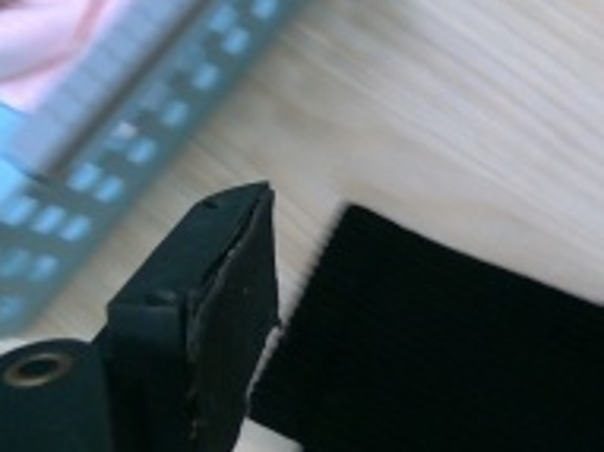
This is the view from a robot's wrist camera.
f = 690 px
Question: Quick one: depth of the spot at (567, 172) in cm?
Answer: approx. 21.6 centimeters

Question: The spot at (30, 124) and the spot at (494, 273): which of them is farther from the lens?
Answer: the spot at (494, 273)

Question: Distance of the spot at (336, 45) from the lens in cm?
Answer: approx. 23.7 centimeters

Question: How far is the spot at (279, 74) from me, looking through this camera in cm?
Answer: approx. 23.9 centimeters

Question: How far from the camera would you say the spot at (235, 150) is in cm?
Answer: approx. 23.6 centimeters

